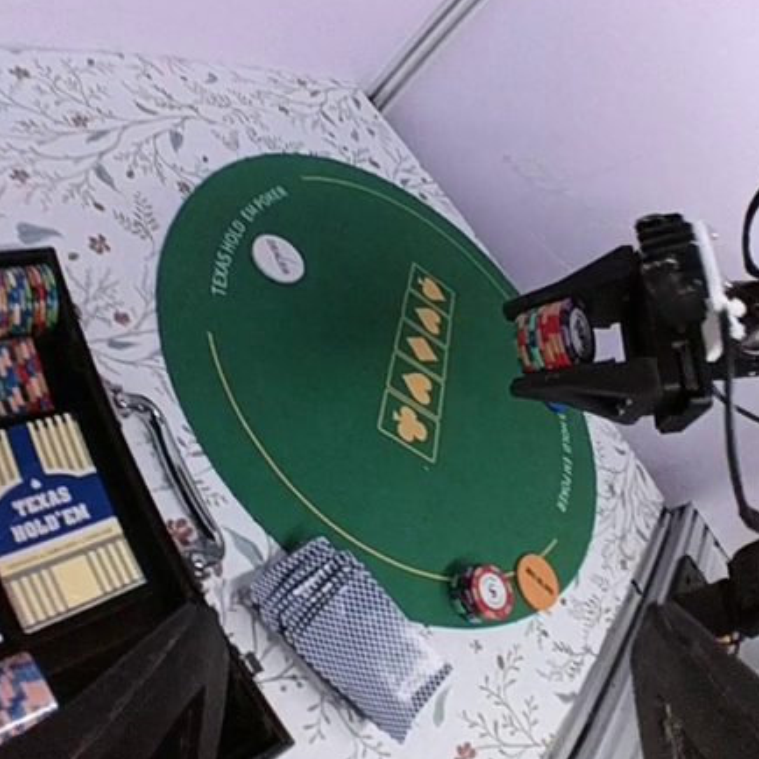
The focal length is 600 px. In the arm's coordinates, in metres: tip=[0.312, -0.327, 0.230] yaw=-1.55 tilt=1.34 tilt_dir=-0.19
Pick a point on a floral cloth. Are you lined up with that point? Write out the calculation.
Floral cloth: at (72, 153)
Spot straight below the gripper: (117, 720)
Offset right in the image ≈ -0.168 m
Offset up in the image ≈ 0.342 m
Image right, in the arm's axes = (cos(yaw), sin(yaw)) = (cos(-1.55), sin(-1.55)) = (0.021, -1.000)
Image up, in the arm's axes = (-sin(yaw), cos(yaw)) = (1.000, 0.021)
Move = offset right × image right + offset up × image up = -0.168 × (0.021, -1.000) + 0.342 × (1.000, 0.021) = (0.338, 0.175) m
Goal = tip + move = (0.312, -0.327) + (0.338, 0.175) = (0.650, -0.152) m
Distance to move = √(0.338² + 0.175²) = 0.381 m
Lined up (within 0.02 m)? 0.381 ≥ 0.02, so no
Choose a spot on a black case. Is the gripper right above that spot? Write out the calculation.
Black case: at (88, 647)
Spot straight below the gripper: (117, 720)
Offset right in the image ≈ -0.023 m
Offset up in the image ≈ 0.028 m
Image right, in the arm's axes = (cos(yaw), sin(yaw)) = (cos(-1.55), sin(-1.55)) = (0.021, -1.000)
Image up, in the arm's axes = (-sin(yaw), cos(yaw)) = (1.000, 0.021)
Move = offset right × image right + offset up × image up = -0.023 × (0.021, -1.000) + 0.028 × (1.000, 0.021) = (0.028, 0.024) m
Goal = tip + move = (0.312, -0.327) + (0.028, 0.024) = (0.340, -0.303) m
Distance to move = √(0.028² + 0.024²) = 0.037 m
Lined up (within 0.02 m)? 0.037 ≥ 0.02, so no
